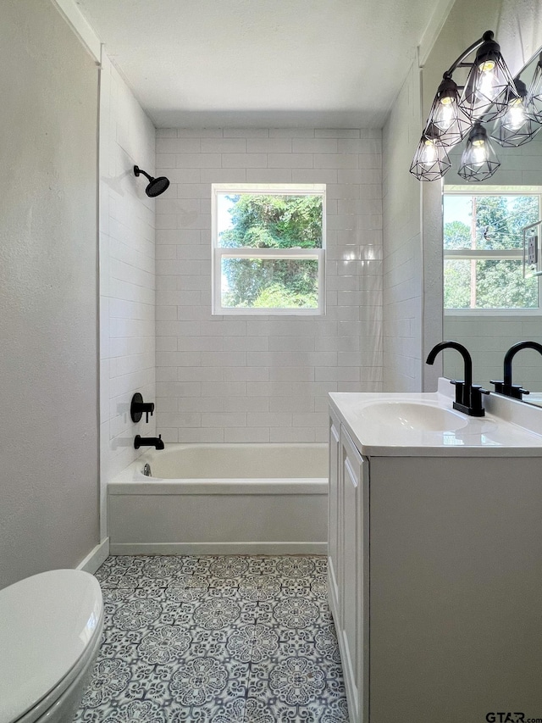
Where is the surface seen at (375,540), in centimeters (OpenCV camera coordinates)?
(24, 41, 91)

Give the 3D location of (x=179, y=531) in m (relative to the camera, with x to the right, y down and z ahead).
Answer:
(-0.50, 0.92, 2.17)

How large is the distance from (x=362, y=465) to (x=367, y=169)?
260cm

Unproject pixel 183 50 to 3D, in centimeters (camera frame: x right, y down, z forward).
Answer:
(-46, -163, 210)

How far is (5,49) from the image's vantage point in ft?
4.50

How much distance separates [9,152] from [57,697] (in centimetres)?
160

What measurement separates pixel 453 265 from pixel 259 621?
176cm

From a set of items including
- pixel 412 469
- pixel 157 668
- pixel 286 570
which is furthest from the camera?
pixel 286 570

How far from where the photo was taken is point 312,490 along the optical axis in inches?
84.6

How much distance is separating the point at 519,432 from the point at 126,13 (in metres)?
2.40

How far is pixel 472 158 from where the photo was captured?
1568mm

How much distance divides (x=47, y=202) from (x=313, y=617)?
2.03 meters

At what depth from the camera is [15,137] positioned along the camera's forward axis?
4.68ft

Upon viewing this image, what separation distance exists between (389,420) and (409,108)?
1900mm

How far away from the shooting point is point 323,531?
2.17 metres

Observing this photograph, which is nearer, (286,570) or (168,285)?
(286,570)

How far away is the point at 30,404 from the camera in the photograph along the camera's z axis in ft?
5.02

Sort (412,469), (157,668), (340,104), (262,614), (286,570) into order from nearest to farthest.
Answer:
(412,469)
(157,668)
(262,614)
(286,570)
(340,104)

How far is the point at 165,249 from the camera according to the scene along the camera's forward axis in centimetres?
292

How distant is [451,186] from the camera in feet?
5.89

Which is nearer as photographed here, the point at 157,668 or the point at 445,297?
the point at 157,668

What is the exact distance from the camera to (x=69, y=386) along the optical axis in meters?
1.80

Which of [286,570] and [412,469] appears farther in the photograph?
[286,570]
